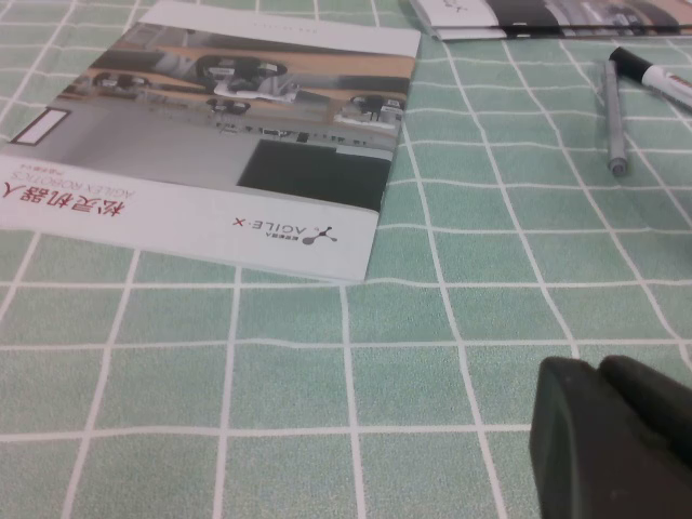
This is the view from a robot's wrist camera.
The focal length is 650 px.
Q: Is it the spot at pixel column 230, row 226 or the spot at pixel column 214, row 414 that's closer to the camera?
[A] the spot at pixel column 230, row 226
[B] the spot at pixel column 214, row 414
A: [B]
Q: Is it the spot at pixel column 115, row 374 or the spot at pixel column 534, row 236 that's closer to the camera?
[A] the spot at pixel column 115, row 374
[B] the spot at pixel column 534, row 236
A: [A]
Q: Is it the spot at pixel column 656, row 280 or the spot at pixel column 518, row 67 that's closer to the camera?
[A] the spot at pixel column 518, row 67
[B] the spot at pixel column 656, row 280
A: [B]
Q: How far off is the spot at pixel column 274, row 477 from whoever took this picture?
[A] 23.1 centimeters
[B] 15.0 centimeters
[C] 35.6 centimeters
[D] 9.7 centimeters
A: [A]
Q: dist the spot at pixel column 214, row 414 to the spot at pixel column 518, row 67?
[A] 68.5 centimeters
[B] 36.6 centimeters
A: [B]
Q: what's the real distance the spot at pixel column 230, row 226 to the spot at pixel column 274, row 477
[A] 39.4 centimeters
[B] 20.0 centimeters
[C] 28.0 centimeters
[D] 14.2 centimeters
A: [D]
